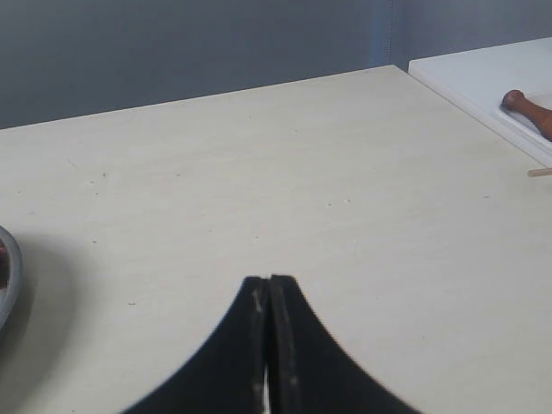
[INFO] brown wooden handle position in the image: (536,116)
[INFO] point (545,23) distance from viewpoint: 93 centimetres
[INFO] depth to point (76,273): 38 centimetres
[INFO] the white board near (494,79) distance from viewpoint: 61 centimetres
